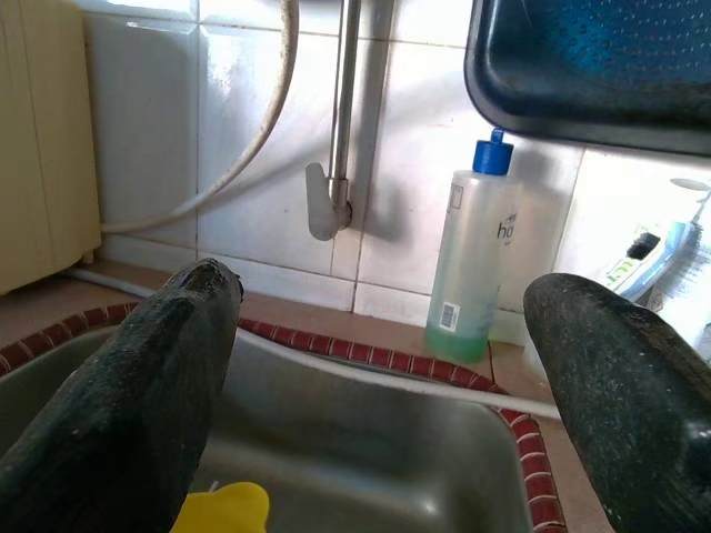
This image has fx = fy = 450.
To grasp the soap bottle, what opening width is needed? Around 55 mm, I'd say.
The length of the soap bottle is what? It comes to about 211 mm.
